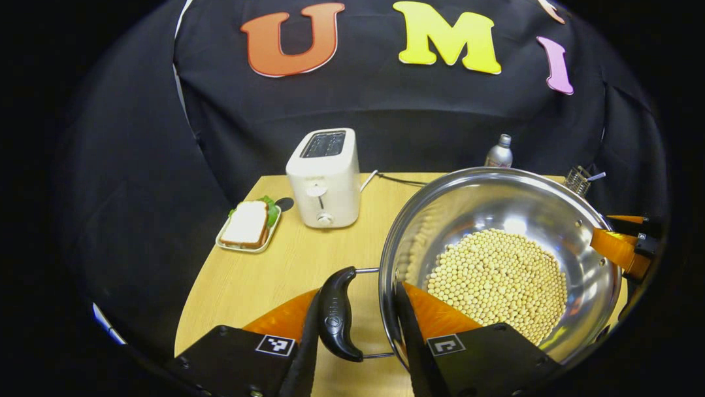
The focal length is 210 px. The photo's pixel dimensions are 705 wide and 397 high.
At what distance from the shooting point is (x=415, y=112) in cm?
56.0

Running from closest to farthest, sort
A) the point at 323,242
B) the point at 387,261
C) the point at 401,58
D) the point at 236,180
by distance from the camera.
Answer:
1. the point at 387,261
2. the point at 323,242
3. the point at 401,58
4. the point at 236,180

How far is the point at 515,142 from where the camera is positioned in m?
0.557

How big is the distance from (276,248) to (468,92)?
0.712m

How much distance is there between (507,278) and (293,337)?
0.693 ft

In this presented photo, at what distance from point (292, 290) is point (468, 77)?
0.766m

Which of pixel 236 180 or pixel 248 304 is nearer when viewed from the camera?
pixel 248 304

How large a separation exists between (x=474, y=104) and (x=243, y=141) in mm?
763

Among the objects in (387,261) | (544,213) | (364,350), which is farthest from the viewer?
(364,350)

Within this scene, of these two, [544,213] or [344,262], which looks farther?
[344,262]

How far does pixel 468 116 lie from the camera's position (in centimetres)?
54.5

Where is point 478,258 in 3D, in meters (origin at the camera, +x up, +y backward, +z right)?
(-0.073, -0.187, 0.135)

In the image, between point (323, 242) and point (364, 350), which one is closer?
point (364, 350)

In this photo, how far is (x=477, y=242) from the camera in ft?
0.653

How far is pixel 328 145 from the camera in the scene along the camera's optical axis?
1.365ft

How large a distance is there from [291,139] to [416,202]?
554mm

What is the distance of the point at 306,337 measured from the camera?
7.8 centimetres

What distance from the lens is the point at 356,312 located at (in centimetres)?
27.5

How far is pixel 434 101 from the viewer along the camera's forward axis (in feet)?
1.747

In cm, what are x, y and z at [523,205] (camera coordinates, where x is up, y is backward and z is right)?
(-0.8, -18.9, 20.3)

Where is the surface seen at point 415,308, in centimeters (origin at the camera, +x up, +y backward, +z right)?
(-7.2, -10.1, 3.5)

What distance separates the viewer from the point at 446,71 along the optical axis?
46.7cm

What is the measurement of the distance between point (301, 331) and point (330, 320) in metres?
0.024
